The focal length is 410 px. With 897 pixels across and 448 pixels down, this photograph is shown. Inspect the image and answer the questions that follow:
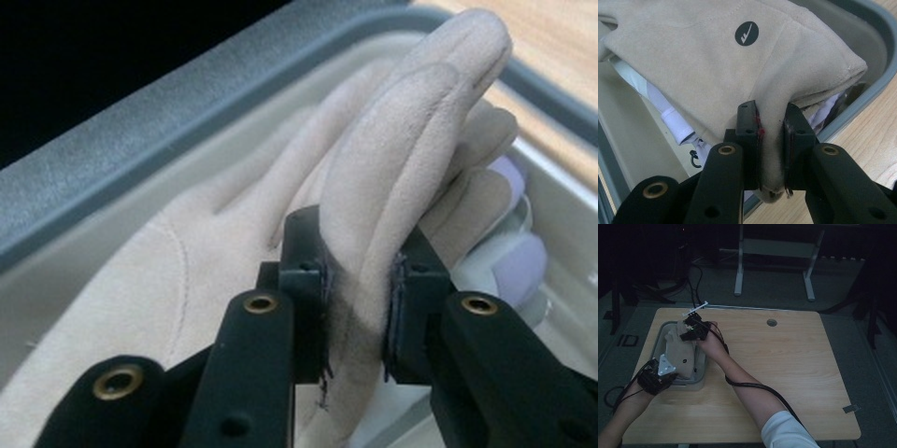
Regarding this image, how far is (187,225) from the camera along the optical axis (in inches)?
7.36

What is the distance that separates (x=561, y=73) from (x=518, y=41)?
38mm

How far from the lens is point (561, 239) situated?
180 millimetres

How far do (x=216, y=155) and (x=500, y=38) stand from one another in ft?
0.441

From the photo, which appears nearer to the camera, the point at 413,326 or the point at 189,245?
the point at 413,326

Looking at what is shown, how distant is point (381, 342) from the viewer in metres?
0.089

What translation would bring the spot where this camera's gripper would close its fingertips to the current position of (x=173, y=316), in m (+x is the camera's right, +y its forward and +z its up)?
(-0.064, 0.061, -0.033)

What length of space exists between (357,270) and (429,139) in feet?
0.101

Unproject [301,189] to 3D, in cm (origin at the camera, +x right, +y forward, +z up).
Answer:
(0.1, 16.9, 1.4)

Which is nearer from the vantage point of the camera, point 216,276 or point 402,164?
point 402,164

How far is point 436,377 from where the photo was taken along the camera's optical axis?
0.076m

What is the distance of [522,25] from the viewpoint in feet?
0.891

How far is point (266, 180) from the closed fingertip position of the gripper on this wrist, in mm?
75

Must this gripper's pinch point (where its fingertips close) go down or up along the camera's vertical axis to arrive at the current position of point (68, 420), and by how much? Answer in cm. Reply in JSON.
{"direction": "down", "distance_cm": 1.9}

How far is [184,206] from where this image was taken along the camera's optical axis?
18.8cm

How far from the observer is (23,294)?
18.9 cm

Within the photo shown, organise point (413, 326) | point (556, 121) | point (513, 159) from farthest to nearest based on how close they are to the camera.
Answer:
point (513, 159), point (556, 121), point (413, 326)

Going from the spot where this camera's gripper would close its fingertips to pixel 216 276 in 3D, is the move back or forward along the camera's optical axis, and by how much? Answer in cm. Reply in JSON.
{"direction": "forward", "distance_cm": 6.0}

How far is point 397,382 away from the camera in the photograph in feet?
0.279

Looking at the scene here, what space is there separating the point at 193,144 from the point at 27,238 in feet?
0.270

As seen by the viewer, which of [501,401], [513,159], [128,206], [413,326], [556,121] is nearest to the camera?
[501,401]

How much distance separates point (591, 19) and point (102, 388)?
336mm

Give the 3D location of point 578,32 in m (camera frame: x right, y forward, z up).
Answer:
(0.181, 0.257, 0.124)

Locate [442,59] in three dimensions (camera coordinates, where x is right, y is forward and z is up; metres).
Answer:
(0.032, 0.089, 0.037)

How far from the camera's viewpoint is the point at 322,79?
194 millimetres

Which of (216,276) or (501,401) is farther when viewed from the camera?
(216,276)

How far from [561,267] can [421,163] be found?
151 mm
